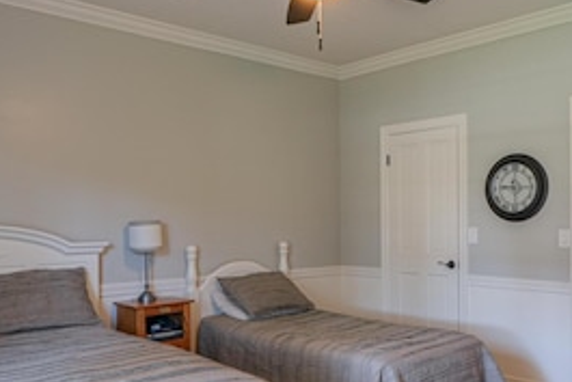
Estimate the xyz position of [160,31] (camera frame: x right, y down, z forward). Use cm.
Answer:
(-89, -114, 441)

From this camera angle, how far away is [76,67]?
408 cm

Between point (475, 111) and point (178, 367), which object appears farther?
point (475, 111)

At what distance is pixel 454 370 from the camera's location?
10.8 feet

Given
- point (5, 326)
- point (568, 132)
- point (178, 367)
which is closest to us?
point (178, 367)

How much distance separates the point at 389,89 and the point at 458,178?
1.06 meters

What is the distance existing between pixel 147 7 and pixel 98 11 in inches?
13.4

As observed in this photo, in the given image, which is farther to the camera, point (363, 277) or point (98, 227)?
point (363, 277)

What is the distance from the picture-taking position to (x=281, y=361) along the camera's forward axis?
3541mm

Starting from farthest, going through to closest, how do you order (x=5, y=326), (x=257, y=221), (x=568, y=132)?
1. (x=257, y=221)
2. (x=568, y=132)
3. (x=5, y=326)

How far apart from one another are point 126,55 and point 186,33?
50cm

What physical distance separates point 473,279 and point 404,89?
1708mm

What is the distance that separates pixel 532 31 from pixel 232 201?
258cm

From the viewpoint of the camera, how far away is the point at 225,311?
443 centimetres

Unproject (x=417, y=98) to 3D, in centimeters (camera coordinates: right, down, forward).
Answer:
(112, -77, 493)

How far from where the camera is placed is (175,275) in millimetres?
4430

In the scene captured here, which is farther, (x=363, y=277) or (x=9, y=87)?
(x=363, y=277)

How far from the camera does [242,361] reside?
3.84 metres

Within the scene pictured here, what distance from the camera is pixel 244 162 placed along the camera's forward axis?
4889 mm

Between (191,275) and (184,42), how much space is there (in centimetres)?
175

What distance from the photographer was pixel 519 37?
4.25 metres

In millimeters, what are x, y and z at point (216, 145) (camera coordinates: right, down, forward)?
(-526, -345, 4722)

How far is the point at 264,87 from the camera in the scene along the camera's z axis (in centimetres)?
504
